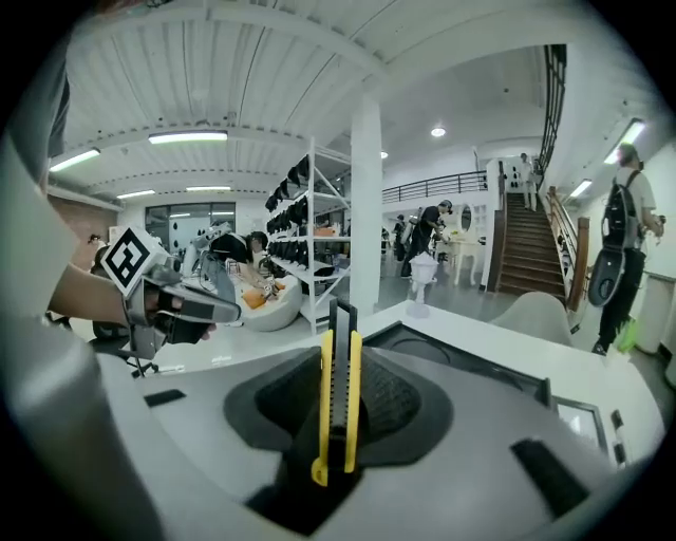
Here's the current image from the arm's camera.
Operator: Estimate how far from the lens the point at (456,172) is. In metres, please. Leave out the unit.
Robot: 5.10
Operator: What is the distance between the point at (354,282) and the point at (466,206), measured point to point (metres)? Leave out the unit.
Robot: 2.97
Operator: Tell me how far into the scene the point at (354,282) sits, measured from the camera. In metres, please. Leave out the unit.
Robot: 1.74
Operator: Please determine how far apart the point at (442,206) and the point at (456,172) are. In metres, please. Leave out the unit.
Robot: 5.02
